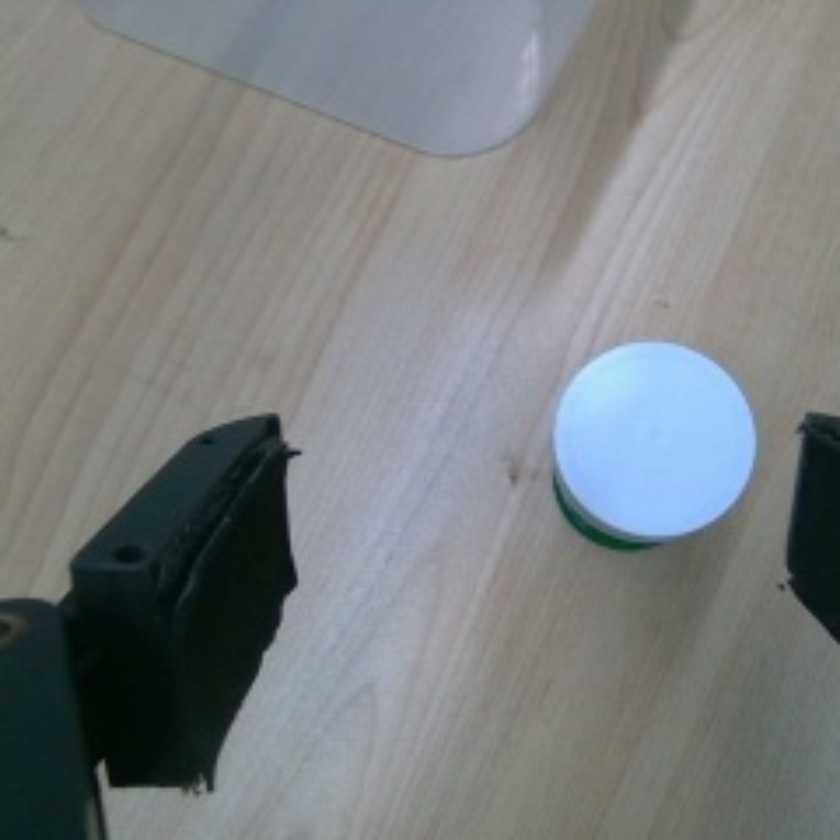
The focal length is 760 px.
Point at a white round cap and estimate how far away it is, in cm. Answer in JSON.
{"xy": [656, 425], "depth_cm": 15.3}
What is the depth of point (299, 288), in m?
0.226
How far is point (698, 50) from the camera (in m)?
0.230
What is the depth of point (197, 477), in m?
0.082
